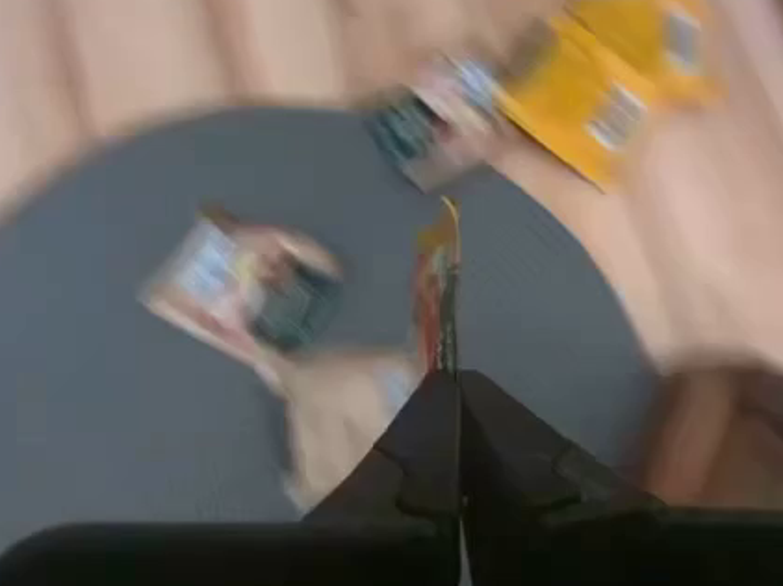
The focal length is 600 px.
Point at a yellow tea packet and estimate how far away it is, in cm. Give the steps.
Pixel: (577, 97)
Edges: (527, 56), (636, 145)
Span in pixels = sqrt((636 - 527)**2 + (145 - 56)**2) = 141 px
Real span ~ 7.1 cm
Distance = focal length * real span / span in pixels = 600 * 7.1 / 141 = 30.2 cm
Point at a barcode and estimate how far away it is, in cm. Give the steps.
Pixel: (615, 125)
Edges: (603, 143), (632, 93)
Span in pixels = sqrt((632 - 603)**2 + (143 - 93)**2) = 58 px
Real span ~ 3.0 cm
Distance = focal length * real span / span in pixels = 600 * 3.0 / 58 = 31.0 cm
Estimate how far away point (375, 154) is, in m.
0.30
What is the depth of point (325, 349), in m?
0.28
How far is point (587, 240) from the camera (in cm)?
29.6
